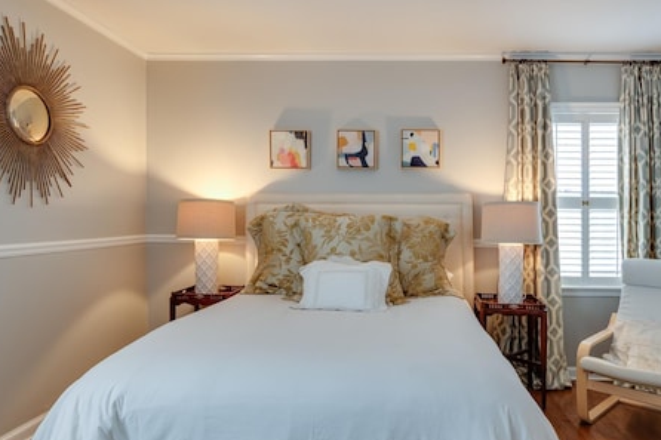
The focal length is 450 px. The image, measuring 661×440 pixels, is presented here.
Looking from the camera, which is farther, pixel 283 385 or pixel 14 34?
pixel 14 34

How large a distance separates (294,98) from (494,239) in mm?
1954

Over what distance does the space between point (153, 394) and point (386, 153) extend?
104 inches

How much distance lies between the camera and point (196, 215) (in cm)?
336

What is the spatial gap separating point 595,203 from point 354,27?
239cm

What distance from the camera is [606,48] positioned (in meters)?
3.44

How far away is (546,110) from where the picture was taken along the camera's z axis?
11.5 feet

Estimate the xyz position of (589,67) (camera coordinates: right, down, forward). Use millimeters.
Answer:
(2102, -1243, 3582)

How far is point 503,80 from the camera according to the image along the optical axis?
3.63 m

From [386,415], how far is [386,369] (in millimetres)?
180

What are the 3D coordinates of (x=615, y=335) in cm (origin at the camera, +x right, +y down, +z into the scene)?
(197, 80, 309)

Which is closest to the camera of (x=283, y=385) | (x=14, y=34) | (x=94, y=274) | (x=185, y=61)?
(x=283, y=385)

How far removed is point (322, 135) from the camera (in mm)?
3729

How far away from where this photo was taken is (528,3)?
9.07ft

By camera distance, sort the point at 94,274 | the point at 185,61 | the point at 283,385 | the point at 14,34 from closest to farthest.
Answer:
the point at 283,385 → the point at 14,34 → the point at 94,274 → the point at 185,61

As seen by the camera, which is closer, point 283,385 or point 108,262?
point 283,385

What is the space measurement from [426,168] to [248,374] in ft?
8.22

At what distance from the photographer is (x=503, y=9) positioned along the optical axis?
9.35ft

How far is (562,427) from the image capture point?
287 cm

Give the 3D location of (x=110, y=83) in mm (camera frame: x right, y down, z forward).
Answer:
(-1668, -1037, 3386)

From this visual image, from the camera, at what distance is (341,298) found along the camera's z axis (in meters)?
2.65

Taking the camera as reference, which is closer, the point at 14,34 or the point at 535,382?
the point at 14,34

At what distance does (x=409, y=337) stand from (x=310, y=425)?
27.1 inches
